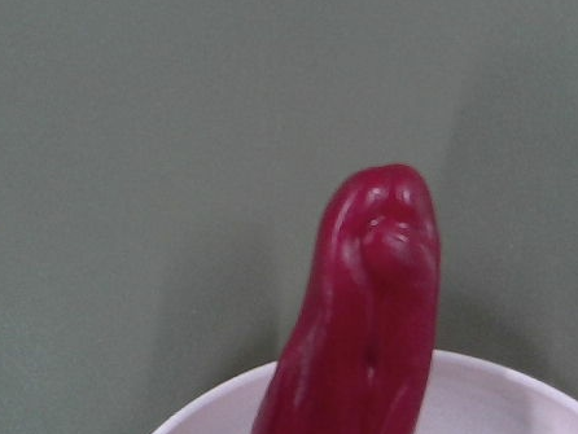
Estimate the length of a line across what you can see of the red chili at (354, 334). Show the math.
Actual size ~ 3.6 cm
Opposite edges: (298, 319), (430, 356)
Size in pixels = sqrt((430 - 298)**2 + (356 - 319)**2) = 137 px
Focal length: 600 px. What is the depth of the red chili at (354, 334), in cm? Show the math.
Depth = focal length * actual size / size in pixels = 600 * 3.6 / 137 = 15.8 cm
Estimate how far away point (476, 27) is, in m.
0.190
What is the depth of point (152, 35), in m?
0.200
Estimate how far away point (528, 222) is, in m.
0.192
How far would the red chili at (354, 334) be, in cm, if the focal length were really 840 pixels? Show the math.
Depth = focal length * actual size / size in pixels = 840 * 3.6 / 137 = 22.1 cm
